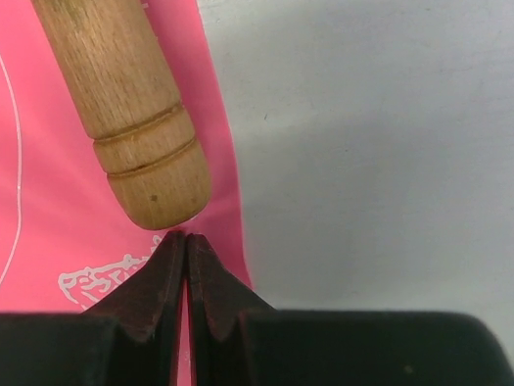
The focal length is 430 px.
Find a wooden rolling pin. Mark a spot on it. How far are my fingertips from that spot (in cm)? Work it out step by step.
Where the fingertips would meet: pixel (184, 241), depth: about 14.9 cm
Wooden rolling pin: pixel (115, 72), depth: about 10.8 cm
Forward = object depth - fingertip depth = 10.8 - 14.9 = -4.1 cm
Right of the fingertips: about -1.7 cm
Down from the fingertips: about -4.8 cm
Total distance = sqrt(forward^2 + right^2 + down^2) = sqrt((-4.1)^2 + (-1.7)^2 + (-4.8)^2) = 6.5 cm
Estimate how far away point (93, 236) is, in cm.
15.0
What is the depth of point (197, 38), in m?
0.12
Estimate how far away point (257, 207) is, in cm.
14.2
